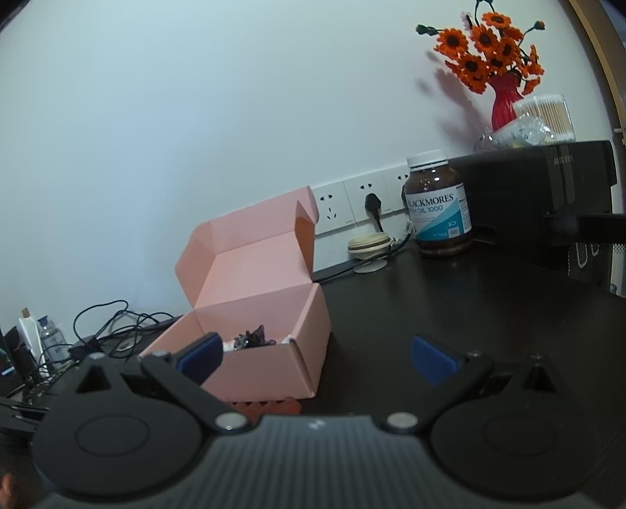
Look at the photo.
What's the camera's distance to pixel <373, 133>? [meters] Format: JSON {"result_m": 0.548}
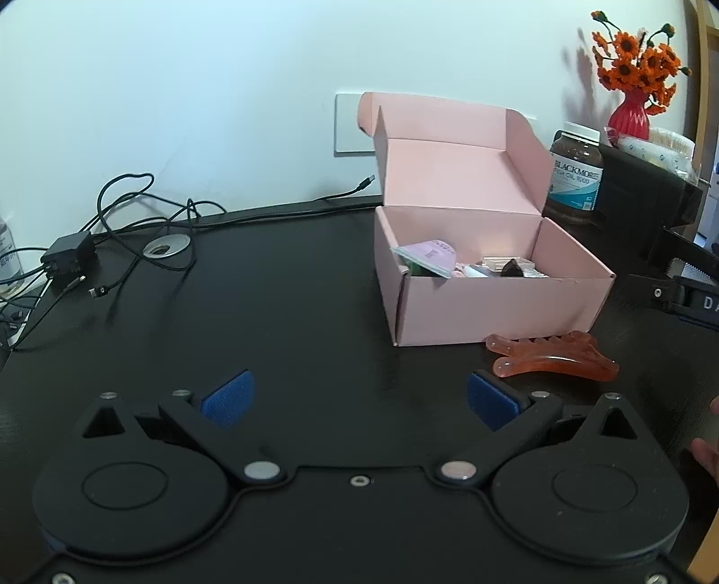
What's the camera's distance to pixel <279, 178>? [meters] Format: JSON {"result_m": 0.452}
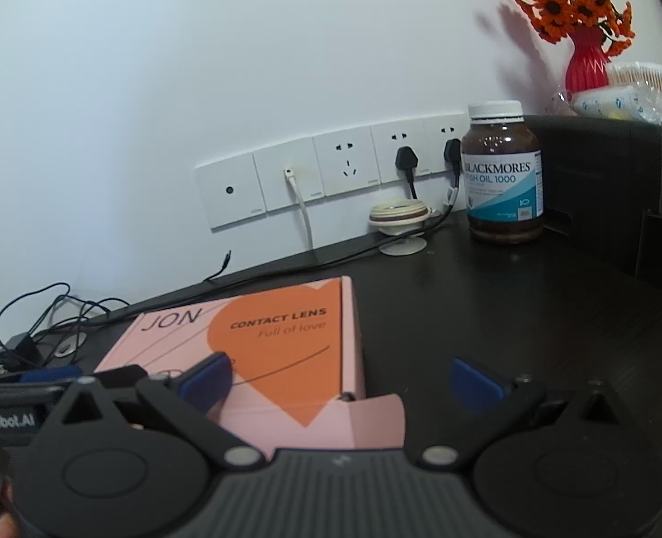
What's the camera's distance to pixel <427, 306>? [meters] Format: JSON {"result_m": 0.281}
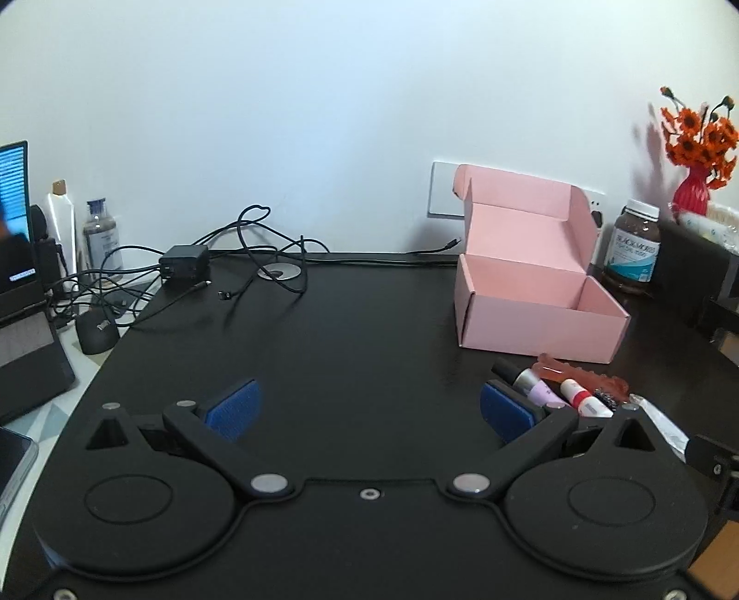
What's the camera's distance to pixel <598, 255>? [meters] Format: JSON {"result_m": 0.646}
